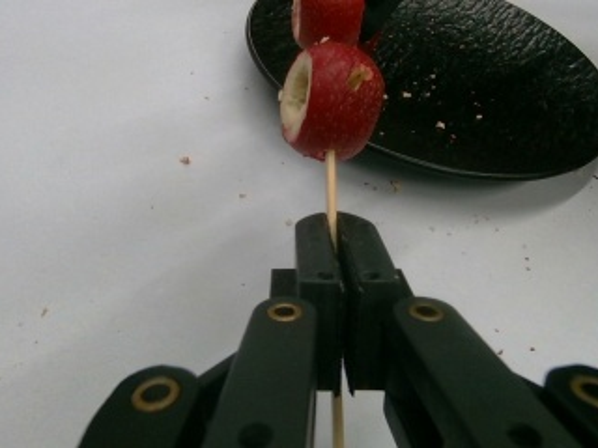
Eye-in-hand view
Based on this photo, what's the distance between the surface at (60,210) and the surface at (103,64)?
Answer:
10.2 centimeters
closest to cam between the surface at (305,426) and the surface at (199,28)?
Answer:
the surface at (305,426)
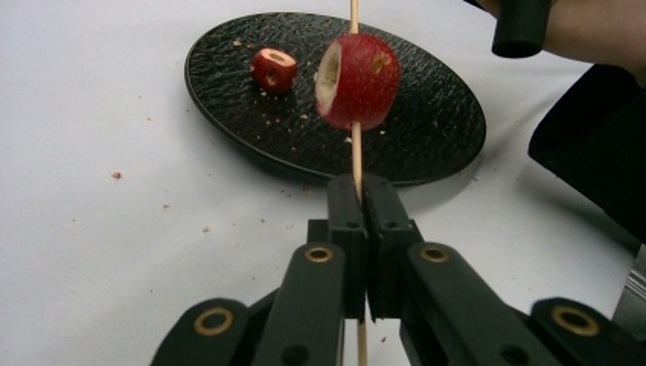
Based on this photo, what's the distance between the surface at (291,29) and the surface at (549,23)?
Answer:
18.9 centimeters
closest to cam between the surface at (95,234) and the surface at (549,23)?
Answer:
the surface at (95,234)
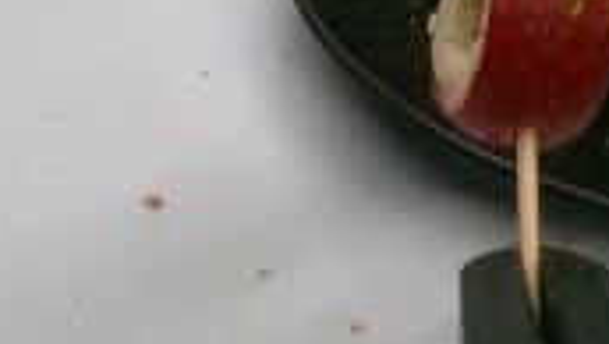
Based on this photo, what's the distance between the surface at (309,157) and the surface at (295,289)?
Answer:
4.1 centimeters
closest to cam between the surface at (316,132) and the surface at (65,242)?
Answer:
the surface at (65,242)
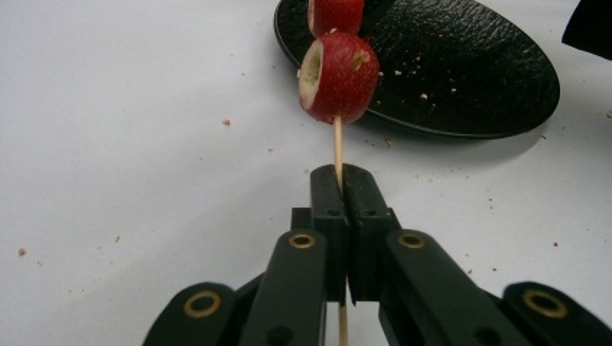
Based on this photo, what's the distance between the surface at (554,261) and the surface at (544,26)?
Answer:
29.2 centimeters
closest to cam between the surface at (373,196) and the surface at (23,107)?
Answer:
the surface at (373,196)
